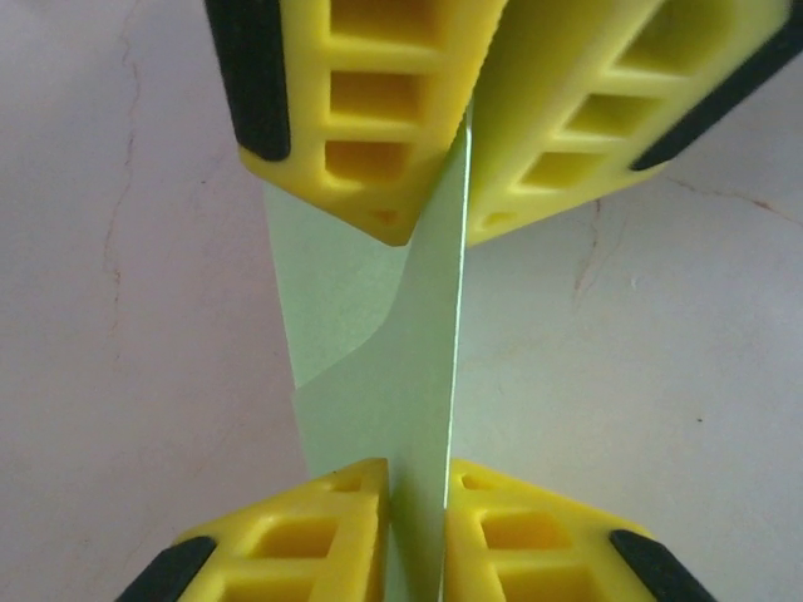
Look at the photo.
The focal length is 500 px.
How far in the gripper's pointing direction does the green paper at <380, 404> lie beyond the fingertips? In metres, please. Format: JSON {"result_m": 0.03}
